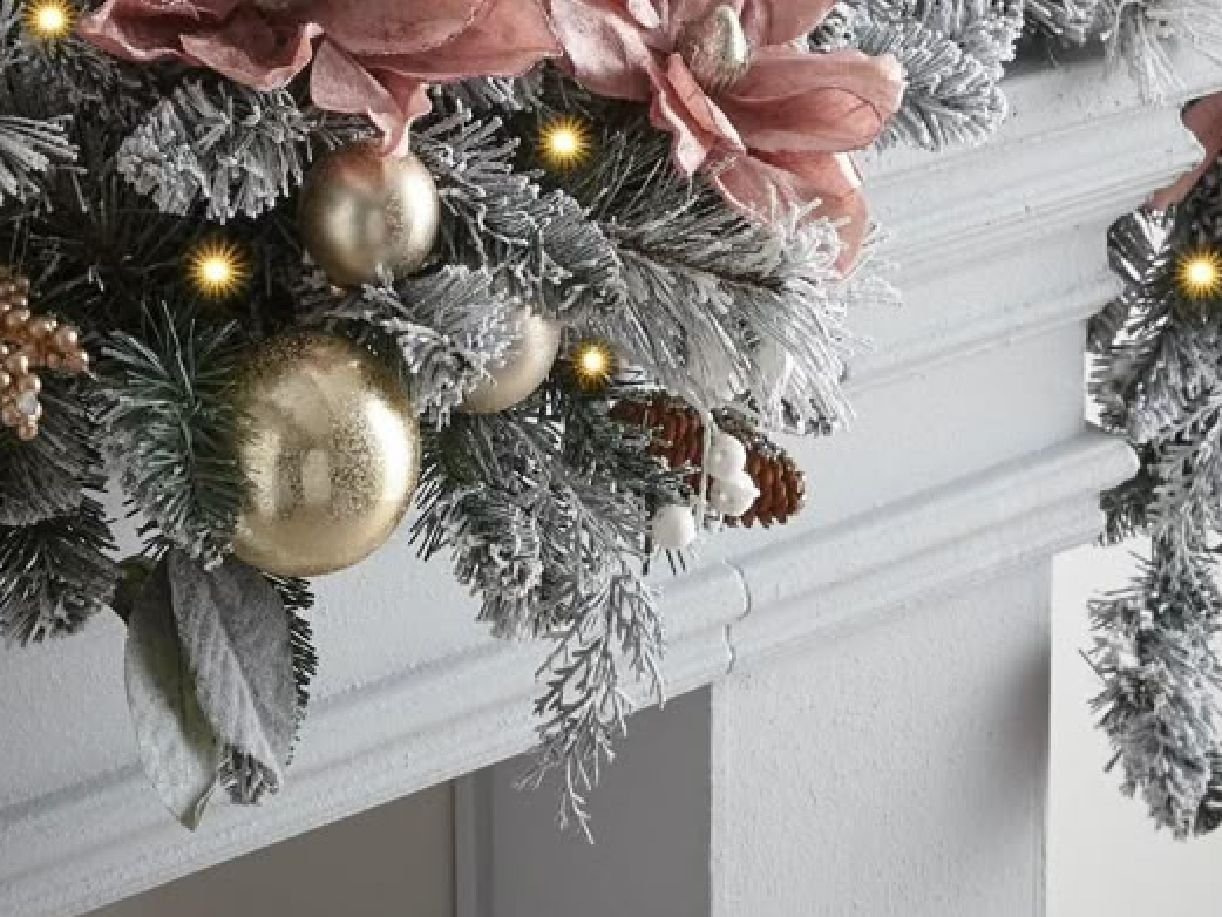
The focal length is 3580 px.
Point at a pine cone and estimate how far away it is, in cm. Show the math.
Position in the image: (688, 456)
Endpoints: (620, 402), (803, 503)
Size in pixels = √((803 − 620)² + (503 − 402)²) = 209 px
Actual size ≈ 7.4 cm
Distance = focal length × actual size ÷ size in pixels = 3580 × 7.4 ÷ 209 = 126.8 cm
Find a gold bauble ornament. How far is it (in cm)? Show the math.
Position in the image: (320, 453)
Endpoints: (315, 575), (327, 331)
Size in pixels = √((327 − 315)² + (575 − 331)²) = 244 px
Actual size ≈ 7.6 cm
Distance = focal length × actual size ÷ size in pixels = 3580 × 7.6 ÷ 244 = 111.5 cm
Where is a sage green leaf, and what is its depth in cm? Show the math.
Position in the image: (167, 707)
Endpoints: (144, 580), (193, 829)
Size in pixels = √((193 − 144)² + (829 − 580)²) = 254 px
Actual size ≈ 7.9 cm
Distance = focal length × actual size ÷ size in pixels = 3580 × 7.9 ÷ 254 = 111.3 cm
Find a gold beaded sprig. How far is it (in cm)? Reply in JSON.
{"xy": [17, 345], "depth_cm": 108.5}
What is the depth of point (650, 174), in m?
1.205
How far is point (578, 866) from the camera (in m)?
1.661
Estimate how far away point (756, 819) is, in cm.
157.6
